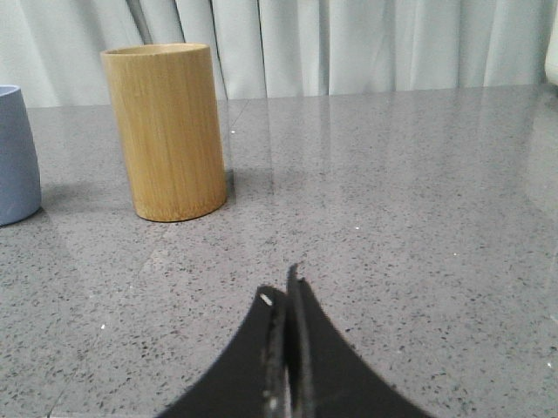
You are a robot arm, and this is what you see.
I want the one farther from the camera, the spot at pixel column 400, row 171 or the holder at column 166, row 131.
the spot at pixel column 400, row 171
What's the extra depth of the spot at pixel column 504, row 308 beyond the spot at pixel column 255, row 364?
156 millimetres
depth from camera for the spot at pixel column 15, row 405
196 millimetres
Can you tell how far the spot at pixel column 25, row 26 is from the camera?
735 millimetres
